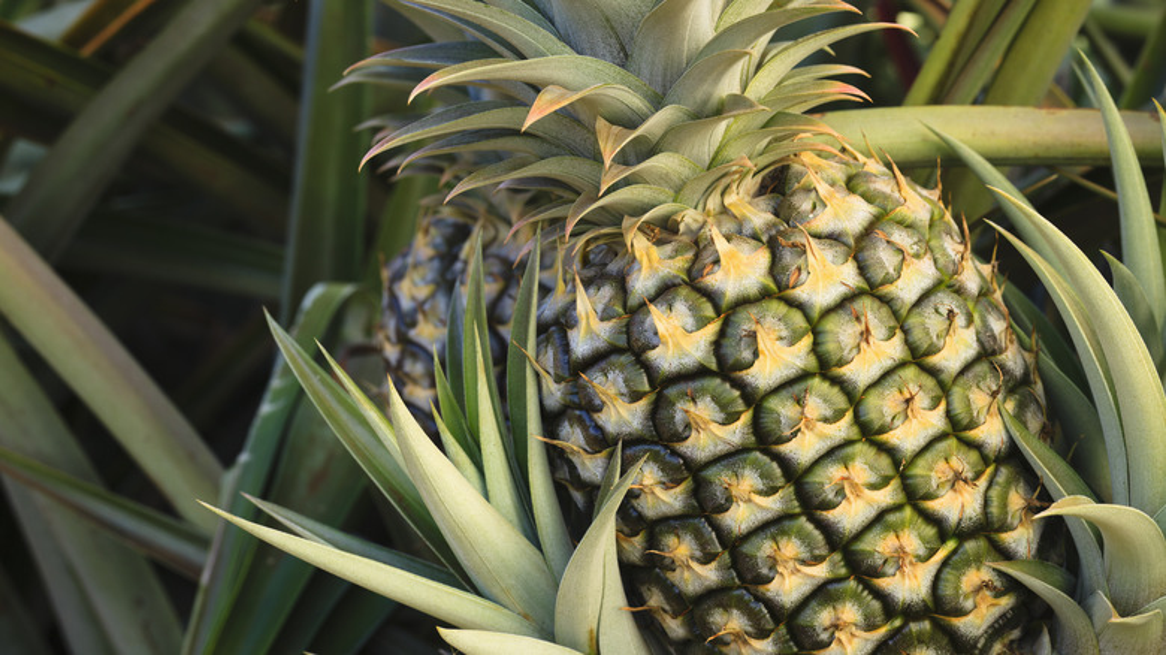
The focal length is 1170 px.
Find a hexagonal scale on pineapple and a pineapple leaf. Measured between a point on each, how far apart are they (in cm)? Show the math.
Hexagonal scale on pineapple: pixel (849, 489), depth ≈ 29.6 cm
Pineapple leaf: pixel (393, 583), depth ≈ 28.9 cm
Difference in the image plane ≈ 11.6 cm
Depth difference = 29.6 − 28.9 = 0.7 cm
Straight-line distance = √(difference in the image plane² + depth difference²) = √(11.6² + 0.7²) = 11.6 cm
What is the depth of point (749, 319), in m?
0.299
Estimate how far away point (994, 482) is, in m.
0.310
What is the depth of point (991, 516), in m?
0.307
